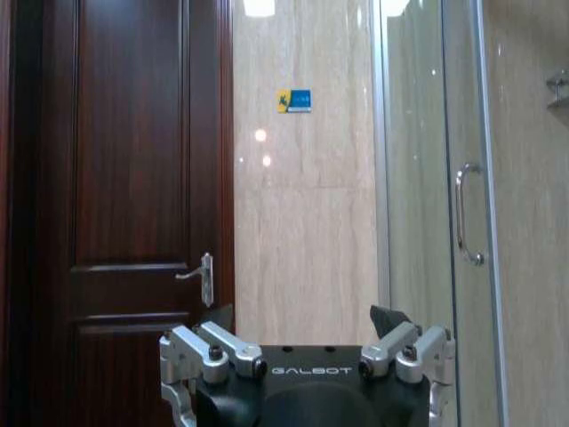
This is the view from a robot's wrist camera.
farther target (the surface at <99, 169>, the shower handle at <460, 213>)	surface at <99, 169>
the small blue sign at <293, 100> → the shower handle at <460, 213> length (centimetres)	58.9
the surface at <158, 125> depth estimate (centimetres)	103.0
depth to the small blue sign at <293, 100> (centimetres)	94.8
d(the surface at <99, 169>, the surface at <39, 299>) (centimetres)	39.2
depth at the surface at <297, 142> (centimetres)	94.0
the surface at <39, 299> depth value (centimetres)	98.0
depth reading for the surface at <188, 264> (centimetres)	101.0
